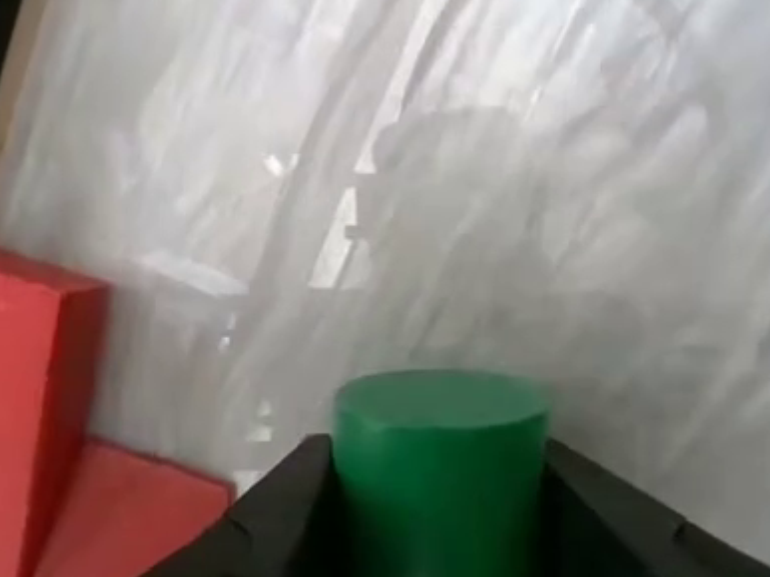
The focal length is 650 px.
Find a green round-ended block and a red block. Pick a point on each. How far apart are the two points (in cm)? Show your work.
Green round-ended block: pixel (439, 430), depth ~ 8.0 cm
Red block: pixel (0, 316), depth ~ 9.6 cm
Gap in the image plane ~ 6.5 cm
Depth gap = 9.6 - 8.0 = 1.6 cm
Straight-line distance = sqrt(gap in the image plane**2 + depth gap**2) = sqrt(6.5**2 + 1.6**2) = 6.7 cm
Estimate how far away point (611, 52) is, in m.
0.093
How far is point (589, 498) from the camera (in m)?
0.080
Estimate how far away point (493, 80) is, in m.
0.096
